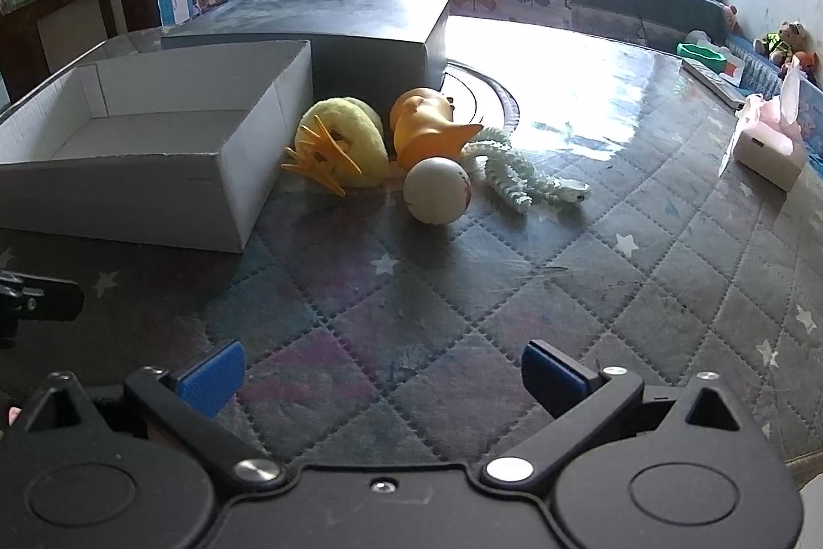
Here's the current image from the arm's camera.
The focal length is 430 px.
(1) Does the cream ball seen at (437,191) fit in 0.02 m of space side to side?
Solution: no
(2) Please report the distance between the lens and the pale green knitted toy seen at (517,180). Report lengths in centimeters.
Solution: about 27.8 cm
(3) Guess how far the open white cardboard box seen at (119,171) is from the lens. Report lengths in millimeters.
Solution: about 204 mm
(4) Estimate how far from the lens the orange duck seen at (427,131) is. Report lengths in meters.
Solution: about 0.260 m
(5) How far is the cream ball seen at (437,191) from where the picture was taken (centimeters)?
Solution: about 23.4 cm
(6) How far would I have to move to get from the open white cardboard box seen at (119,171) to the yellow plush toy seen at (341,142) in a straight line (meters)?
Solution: about 0.134 m
